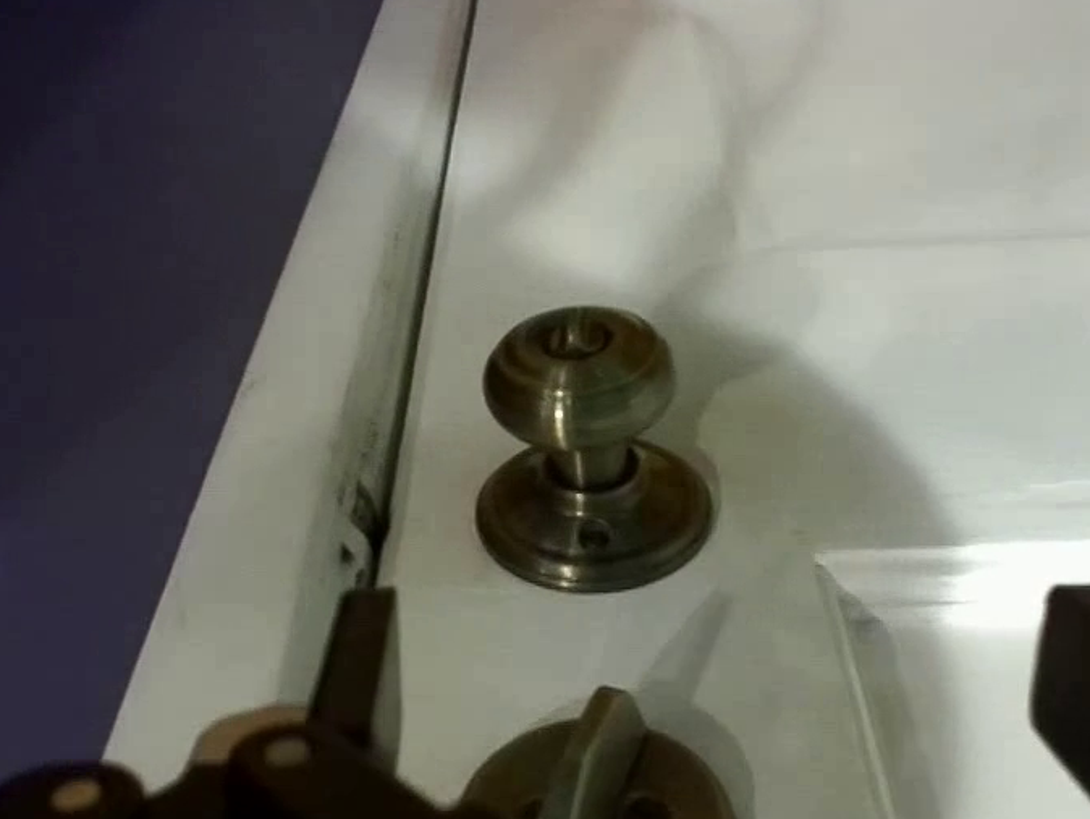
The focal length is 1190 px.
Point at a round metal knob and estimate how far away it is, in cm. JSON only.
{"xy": [578, 392], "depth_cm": 30.5}
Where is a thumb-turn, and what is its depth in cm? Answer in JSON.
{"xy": [597, 771], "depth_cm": 24.6}
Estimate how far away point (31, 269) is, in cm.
49.7
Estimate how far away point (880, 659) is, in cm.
31.9
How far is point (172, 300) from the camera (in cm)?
46.8
